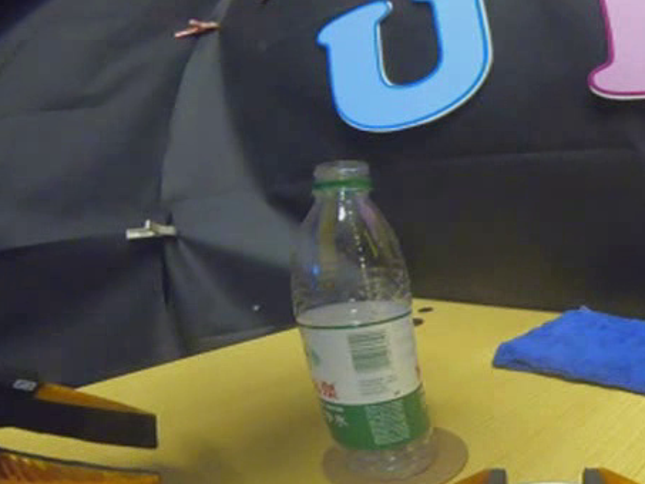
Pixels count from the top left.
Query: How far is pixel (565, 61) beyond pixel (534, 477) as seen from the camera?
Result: 20.4 cm
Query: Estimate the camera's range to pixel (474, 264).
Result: 59.2 cm
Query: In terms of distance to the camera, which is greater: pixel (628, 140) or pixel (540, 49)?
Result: pixel (540, 49)
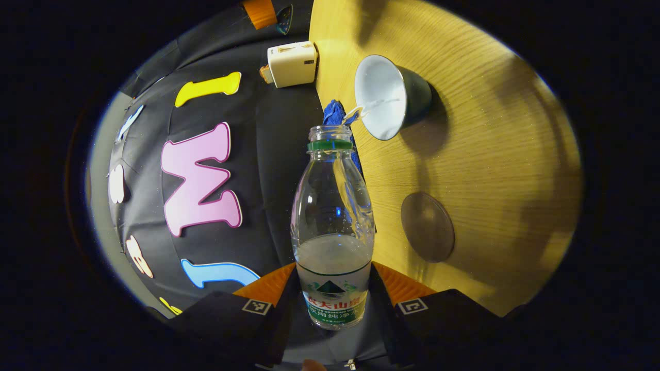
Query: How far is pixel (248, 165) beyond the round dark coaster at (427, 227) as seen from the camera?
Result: 28.0 cm
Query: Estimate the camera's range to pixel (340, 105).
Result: 34.0 cm
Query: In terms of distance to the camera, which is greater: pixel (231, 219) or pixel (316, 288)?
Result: pixel (231, 219)
